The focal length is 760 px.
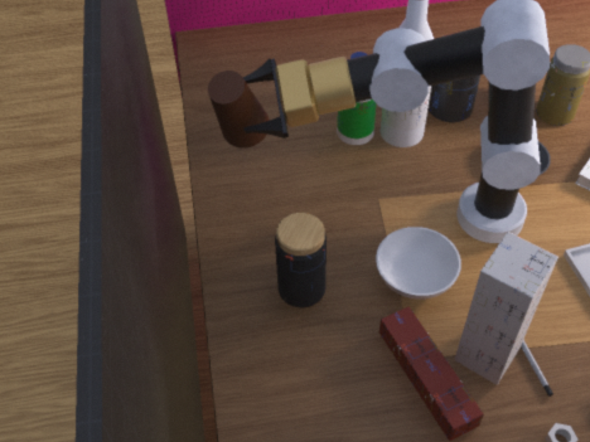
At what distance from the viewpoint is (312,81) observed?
3.409ft

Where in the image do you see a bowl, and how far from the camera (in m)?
[417, 262], 1.154 m

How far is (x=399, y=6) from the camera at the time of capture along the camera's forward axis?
1563mm

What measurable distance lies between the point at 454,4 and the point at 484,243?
0.620 metres

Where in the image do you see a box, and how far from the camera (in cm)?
[430,374], 100.0 cm

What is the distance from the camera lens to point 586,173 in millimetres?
1235

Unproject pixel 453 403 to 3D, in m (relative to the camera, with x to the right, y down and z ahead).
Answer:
(0.202, 0.233, 0.974)

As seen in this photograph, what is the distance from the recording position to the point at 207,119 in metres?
1.365

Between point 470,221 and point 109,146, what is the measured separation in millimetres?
584

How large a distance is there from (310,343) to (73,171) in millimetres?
1333

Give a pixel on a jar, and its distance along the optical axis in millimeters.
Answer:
(300, 260), 1015 millimeters

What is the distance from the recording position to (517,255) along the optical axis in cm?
89.8

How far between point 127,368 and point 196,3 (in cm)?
92.3

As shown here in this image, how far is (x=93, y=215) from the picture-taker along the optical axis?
719mm

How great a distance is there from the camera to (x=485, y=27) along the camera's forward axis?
3.090ft

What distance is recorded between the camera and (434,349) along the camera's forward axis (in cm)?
102.3

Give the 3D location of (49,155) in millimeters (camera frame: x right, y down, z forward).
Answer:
(-716, -191, 2236)
